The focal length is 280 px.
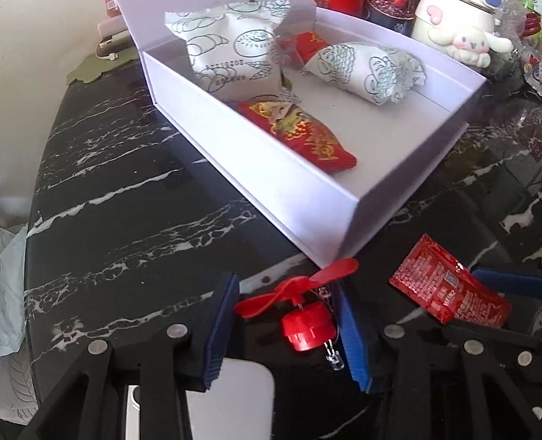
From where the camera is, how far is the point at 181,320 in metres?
0.125

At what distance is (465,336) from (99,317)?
0.617 ft

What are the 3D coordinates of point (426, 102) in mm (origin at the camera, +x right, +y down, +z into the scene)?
(156, -117, 227)

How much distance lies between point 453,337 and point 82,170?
0.916 ft

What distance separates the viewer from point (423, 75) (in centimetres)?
21.1

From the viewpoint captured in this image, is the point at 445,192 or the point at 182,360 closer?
the point at 182,360

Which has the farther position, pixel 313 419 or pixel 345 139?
pixel 345 139

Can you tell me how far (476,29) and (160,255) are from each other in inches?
13.27

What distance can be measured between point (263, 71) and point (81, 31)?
0.446 m

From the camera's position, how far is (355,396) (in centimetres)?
10.3

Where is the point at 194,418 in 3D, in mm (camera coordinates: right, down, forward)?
(-34, 85, 92)

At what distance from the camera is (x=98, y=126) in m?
0.221

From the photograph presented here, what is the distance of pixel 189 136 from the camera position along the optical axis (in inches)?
7.71

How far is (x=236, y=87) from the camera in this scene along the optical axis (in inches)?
6.59

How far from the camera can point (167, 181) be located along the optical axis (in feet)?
0.578

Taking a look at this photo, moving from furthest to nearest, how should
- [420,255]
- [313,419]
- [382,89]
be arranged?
[382,89]
[420,255]
[313,419]

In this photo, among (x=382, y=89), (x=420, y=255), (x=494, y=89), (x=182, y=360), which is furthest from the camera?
(x=494, y=89)

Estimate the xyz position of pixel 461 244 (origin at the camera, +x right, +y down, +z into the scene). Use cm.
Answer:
(12.0, 1.7, 14.3)

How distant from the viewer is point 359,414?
0.319ft

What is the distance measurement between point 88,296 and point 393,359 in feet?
0.508

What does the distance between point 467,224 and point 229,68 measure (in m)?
0.190

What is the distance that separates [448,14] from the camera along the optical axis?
0.172 metres
